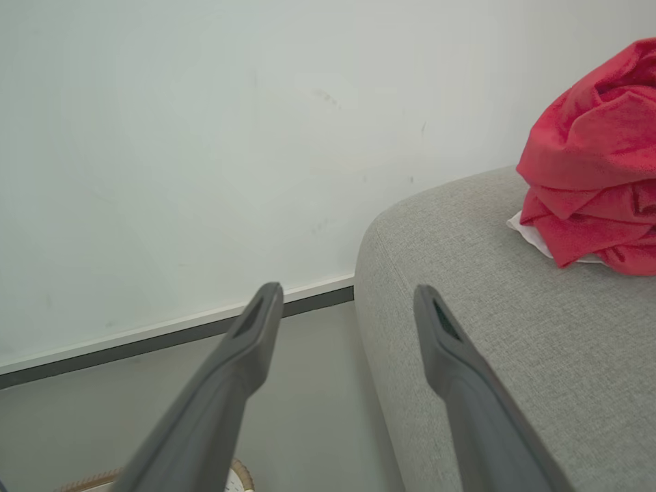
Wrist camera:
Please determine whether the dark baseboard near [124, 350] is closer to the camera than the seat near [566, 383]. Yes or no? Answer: no
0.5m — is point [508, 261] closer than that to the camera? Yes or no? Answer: yes
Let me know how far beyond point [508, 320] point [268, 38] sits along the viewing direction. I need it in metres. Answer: about 0.308m
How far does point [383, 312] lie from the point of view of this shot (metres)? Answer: about 0.306m
